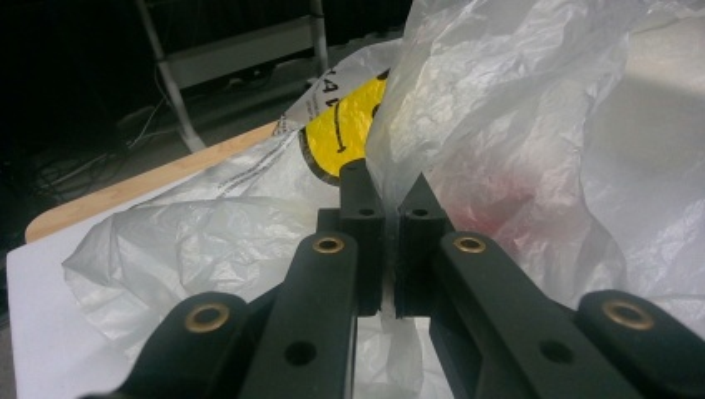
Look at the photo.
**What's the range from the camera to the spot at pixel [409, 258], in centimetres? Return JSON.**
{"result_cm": 8.7}

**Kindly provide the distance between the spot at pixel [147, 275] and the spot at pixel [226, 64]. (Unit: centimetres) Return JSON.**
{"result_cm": 165.9}

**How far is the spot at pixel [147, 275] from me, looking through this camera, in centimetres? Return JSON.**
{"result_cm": 18.9}

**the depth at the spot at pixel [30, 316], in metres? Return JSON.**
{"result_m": 0.243}

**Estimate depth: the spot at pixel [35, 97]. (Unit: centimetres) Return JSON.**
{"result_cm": 146.0}

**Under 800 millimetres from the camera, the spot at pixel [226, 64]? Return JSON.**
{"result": false}

